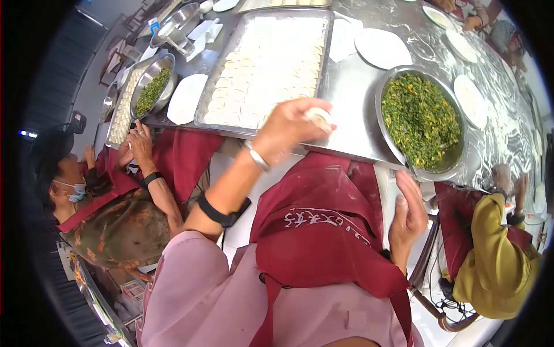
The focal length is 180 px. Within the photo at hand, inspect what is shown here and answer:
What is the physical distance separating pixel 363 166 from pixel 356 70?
5.234ft

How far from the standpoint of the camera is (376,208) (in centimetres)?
44.5

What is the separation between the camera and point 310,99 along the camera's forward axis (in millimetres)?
255

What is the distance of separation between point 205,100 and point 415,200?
55.8cm

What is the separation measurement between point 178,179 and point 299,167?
398 mm

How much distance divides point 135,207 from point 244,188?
1.157 feet

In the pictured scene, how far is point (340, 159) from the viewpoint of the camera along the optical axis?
1.726 ft

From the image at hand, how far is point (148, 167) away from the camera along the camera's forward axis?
0.413 m

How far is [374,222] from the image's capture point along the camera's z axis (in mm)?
406

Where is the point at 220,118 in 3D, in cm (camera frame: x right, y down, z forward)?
(-19.0, -14.9, 44.5)

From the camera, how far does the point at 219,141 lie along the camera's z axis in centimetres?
67.5

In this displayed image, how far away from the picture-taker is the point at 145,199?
1.259 ft

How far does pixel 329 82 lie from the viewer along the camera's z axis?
1.397ft

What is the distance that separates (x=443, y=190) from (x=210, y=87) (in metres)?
0.906

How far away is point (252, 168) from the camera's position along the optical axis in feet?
0.824

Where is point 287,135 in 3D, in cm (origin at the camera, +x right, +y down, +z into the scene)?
(-0.3, -5.1, 23.5)

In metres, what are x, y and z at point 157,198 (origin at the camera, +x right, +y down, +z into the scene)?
(-0.374, 0.070, 0.403)
